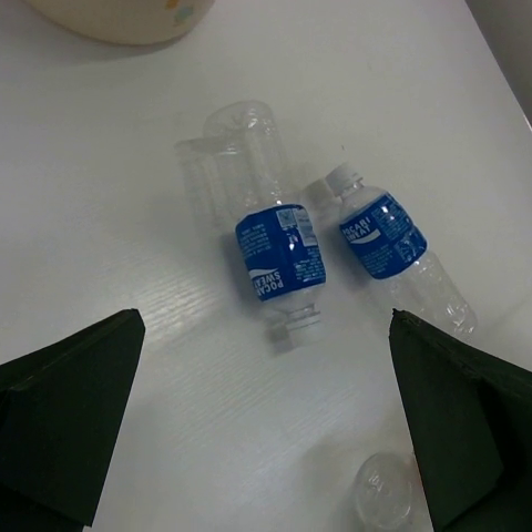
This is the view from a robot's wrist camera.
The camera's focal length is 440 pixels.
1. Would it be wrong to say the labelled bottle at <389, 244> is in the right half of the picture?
No.
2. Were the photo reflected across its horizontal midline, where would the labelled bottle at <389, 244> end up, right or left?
Right.
